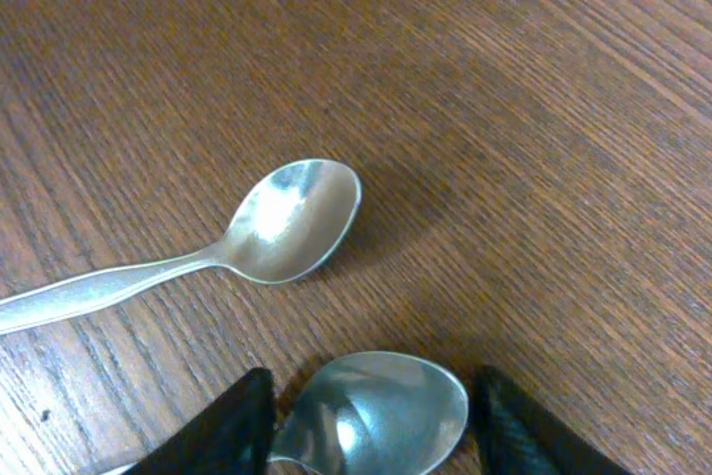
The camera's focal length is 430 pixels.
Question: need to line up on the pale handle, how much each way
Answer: Left by 7.5 centimeters, then up by 1.1 centimeters

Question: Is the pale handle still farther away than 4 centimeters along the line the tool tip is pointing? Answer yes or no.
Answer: No

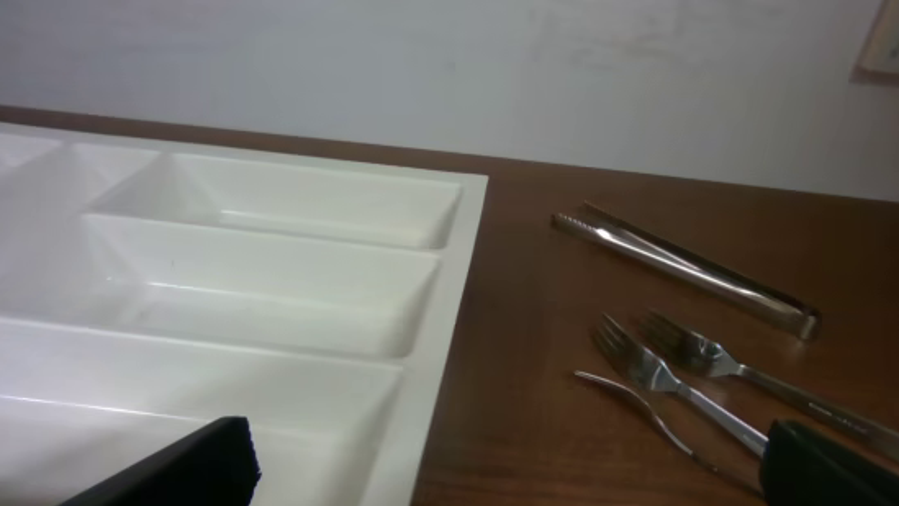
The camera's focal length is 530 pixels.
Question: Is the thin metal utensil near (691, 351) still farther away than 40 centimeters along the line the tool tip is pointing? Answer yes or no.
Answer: No

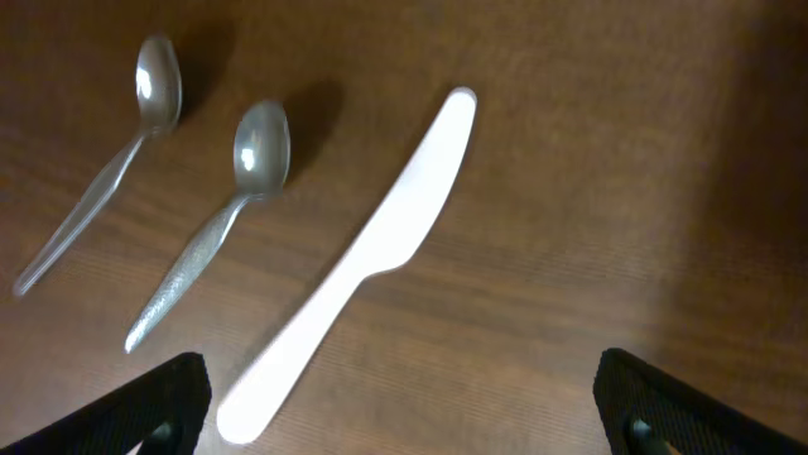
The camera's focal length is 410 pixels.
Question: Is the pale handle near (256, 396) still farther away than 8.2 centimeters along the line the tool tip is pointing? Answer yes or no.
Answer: No

